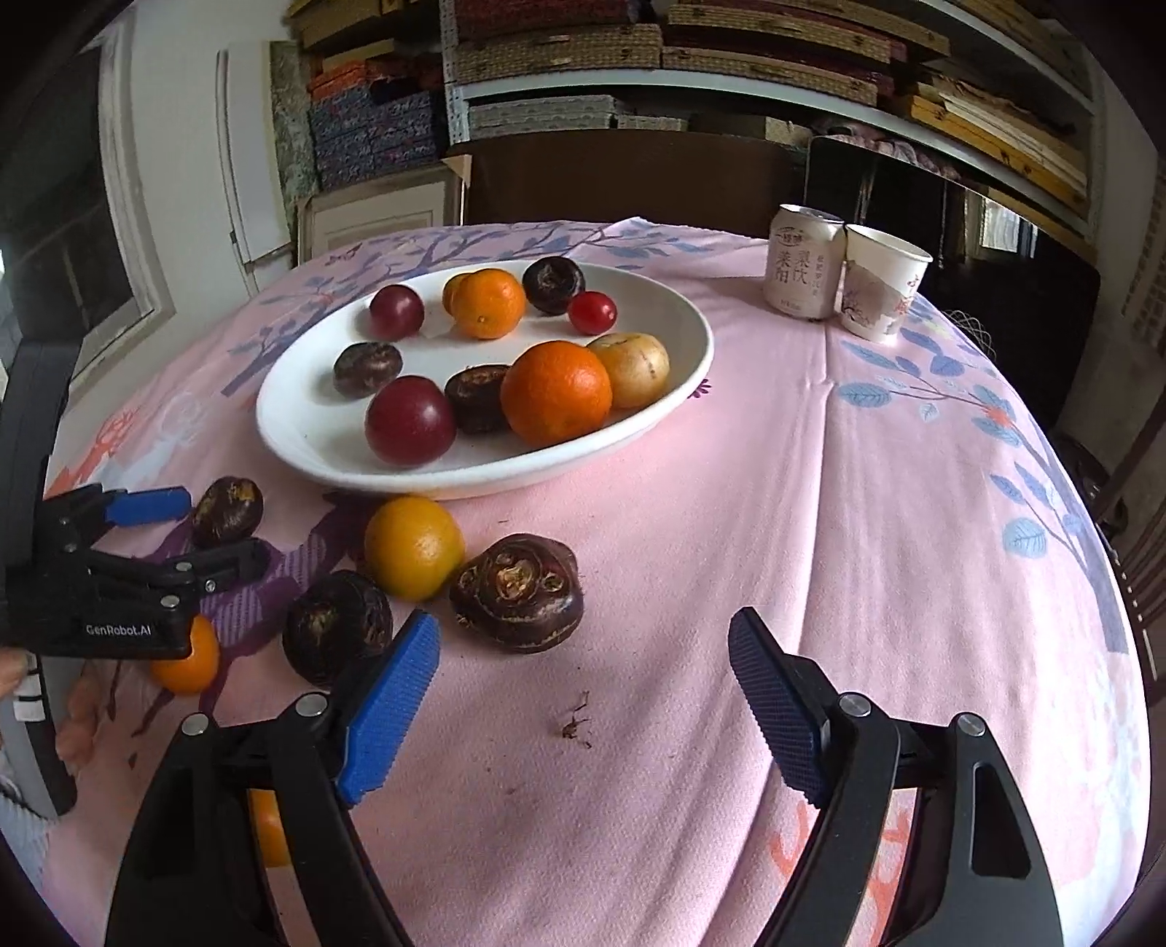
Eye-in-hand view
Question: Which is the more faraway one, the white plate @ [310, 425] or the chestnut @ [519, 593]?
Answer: the white plate

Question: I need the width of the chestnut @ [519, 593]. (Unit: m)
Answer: approximately 0.041 meters

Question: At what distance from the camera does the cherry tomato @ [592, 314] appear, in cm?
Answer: approximately 26.1 centimeters

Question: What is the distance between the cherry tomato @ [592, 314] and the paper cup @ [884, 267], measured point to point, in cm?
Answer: approximately 22.2 centimeters

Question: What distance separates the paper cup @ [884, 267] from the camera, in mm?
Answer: approximately 244 millimeters

